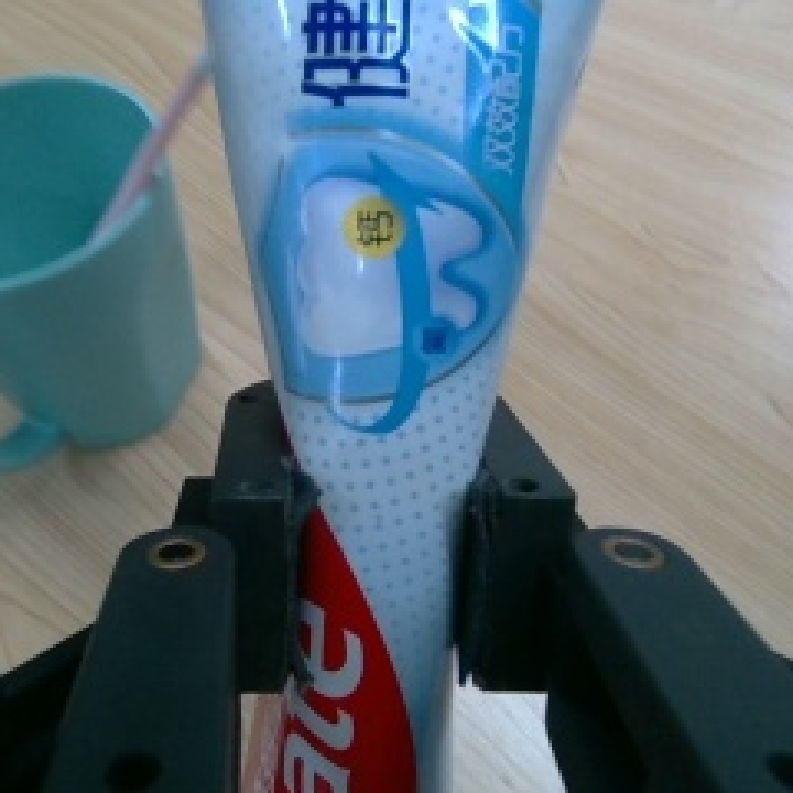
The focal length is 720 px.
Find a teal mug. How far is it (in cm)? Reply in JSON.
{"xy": [57, 302], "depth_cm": 18.5}
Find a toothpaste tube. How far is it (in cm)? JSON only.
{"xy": [398, 97], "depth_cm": 6.3}
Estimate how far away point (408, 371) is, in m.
0.072
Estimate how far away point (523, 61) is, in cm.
6.3
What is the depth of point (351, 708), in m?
0.079
